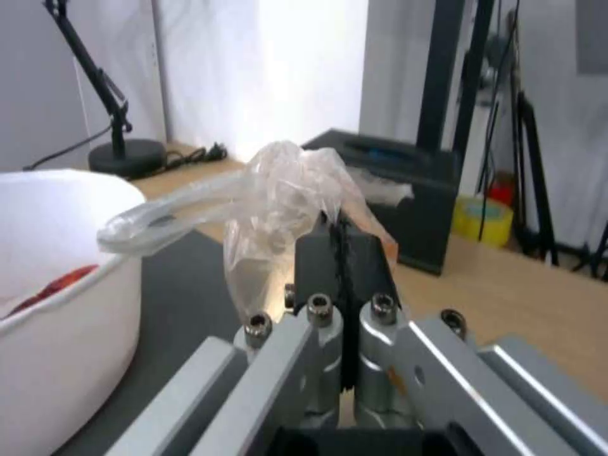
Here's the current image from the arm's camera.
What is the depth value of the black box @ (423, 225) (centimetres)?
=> 36.6 cm or so.
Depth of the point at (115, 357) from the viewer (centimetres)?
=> Maybe 22.7 cm.
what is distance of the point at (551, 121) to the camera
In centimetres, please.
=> Depth: 209.5 cm.
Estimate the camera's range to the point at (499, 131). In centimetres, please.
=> It's about 213.2 cm away.
